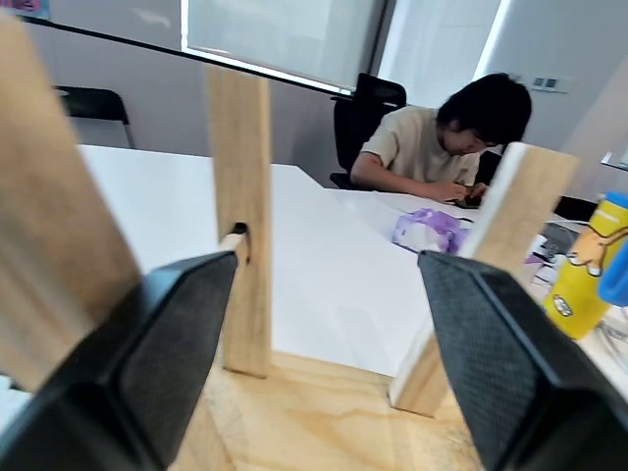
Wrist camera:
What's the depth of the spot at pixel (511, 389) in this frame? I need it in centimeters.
The camera is 5.8 cm from the spot at pixel (511, 389).

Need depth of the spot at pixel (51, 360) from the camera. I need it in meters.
Estimated at 0.081 m.

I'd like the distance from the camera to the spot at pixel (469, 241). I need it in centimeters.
14.7 cm or so.

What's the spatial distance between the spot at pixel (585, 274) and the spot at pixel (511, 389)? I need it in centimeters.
roughly 48.4 cm

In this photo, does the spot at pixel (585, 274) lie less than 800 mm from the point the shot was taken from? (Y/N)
Y.

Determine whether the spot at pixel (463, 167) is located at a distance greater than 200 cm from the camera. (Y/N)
N.

